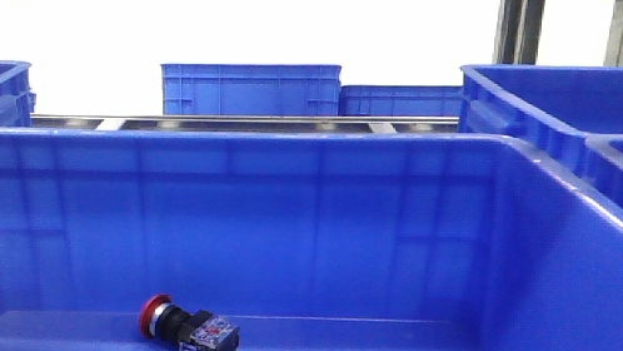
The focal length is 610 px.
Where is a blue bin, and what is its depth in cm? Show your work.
Position in the image: (250, 90)
Edge pixels: (164, 89), (338, 91)
Span in pixels = √((338 - 164)² + (91 - 89)²) = 174 px
Real span ≈ 41.4 cm
Depth = focal length × real span / span in pixels = 610 × 41.4 / 174 = 145.1 cm
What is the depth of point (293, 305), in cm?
52.2
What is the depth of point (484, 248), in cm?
47.8
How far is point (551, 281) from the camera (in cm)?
38.0
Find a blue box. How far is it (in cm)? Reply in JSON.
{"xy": [362, 100], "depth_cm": 174.4}
